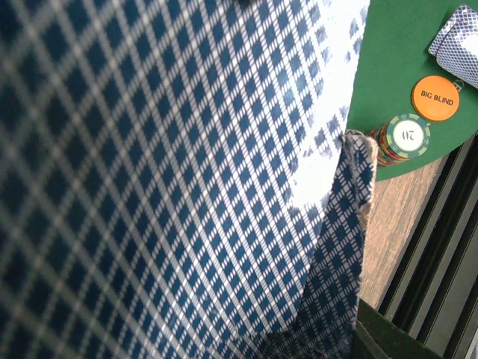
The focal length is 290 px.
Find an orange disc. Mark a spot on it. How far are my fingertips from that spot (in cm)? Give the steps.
Where the fingertips would meet: at (243, 288), depth ≈ 9.5 cm
Orange disc: at (435, 97), depth ≈ 30.4 cm
Forward = object depth - fingertip depth = 30.4 - 9.5 = 20.9 cm
Right of the fingertips ≈ 20.3 cm
Down from the fingertips ≈ -12.3 cm
Distance = sqrt(forward^2 + right^2 + down^2) = sqrt(20.9^2 + 20.3^2 + (-12.3)^2) = 31.6 cm
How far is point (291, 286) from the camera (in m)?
0.061
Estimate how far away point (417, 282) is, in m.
0.292
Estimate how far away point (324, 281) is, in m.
0.061
